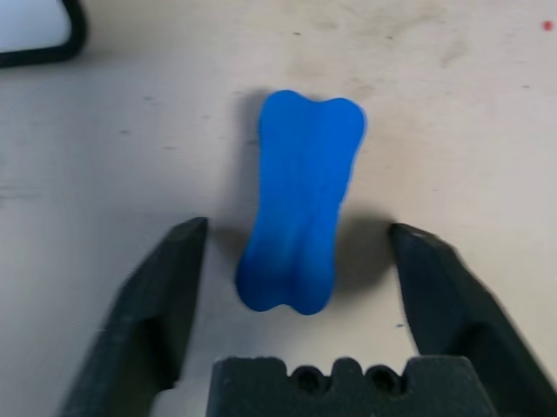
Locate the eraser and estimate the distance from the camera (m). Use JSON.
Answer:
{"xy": [299, 204], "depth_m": 0.107}

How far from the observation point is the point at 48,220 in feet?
0.399

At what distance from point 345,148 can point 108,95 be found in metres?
0.083

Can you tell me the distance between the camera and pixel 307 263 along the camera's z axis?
108 millimetres

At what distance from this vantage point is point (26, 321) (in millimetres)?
124

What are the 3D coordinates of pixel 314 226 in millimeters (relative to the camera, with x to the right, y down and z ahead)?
(13, 6, 108)

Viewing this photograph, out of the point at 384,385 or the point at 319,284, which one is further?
the point at 319,284

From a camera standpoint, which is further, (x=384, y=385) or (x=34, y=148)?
(x=34, y=148)

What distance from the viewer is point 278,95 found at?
0.348ft

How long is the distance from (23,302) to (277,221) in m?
0.099

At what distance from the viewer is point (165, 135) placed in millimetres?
117

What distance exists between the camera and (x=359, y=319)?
0.381ft

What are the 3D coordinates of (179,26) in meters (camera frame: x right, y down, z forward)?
(-0.032, -0.061, 0.114)

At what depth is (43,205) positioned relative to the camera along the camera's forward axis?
4.78 inches

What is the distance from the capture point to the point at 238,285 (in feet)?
0.363

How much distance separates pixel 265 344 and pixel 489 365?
6.8cm
